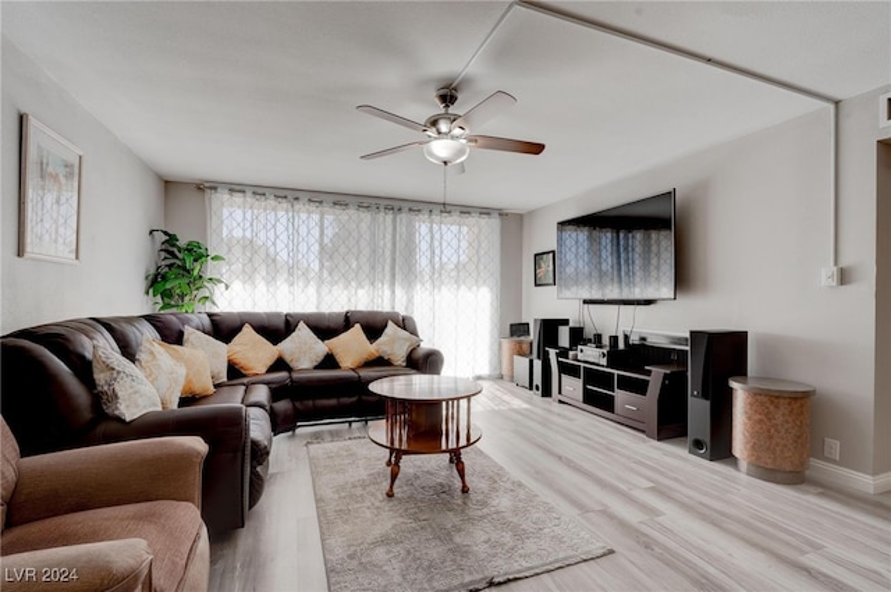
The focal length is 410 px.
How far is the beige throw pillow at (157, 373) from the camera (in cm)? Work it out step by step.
Edges: (141, 338), (179, 401)
Physical span ≈ 39.6 cm
Apparent span = √((179 - 141)² + (401 - 338)²) = 74 px
Distance = focal length × physical span / apparent span = 410 × 39.6 / 74 = 219.4 cm
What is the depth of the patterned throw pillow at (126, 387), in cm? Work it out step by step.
Edges: (99, 342), (128, 422)
Physical span ≈ 36.9 cm
Apparent span = √((128 - 99)² + (422 - 342)²) = 85 px
Distance = focal length × physical span / apparent span = 410 × 36.9 / 85 = 178.0 cm
